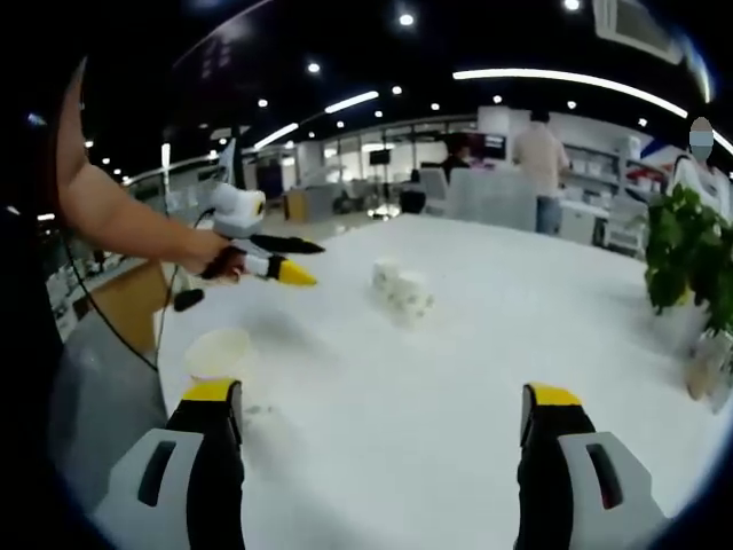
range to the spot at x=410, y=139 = 209.4 in
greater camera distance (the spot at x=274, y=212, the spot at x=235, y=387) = the spot at x=274, y=212
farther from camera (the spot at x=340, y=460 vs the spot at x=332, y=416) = the spot at x=332, y=416
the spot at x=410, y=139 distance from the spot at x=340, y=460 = 250.4 in
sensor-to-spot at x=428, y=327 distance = 14.5 in
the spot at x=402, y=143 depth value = 213.7 in
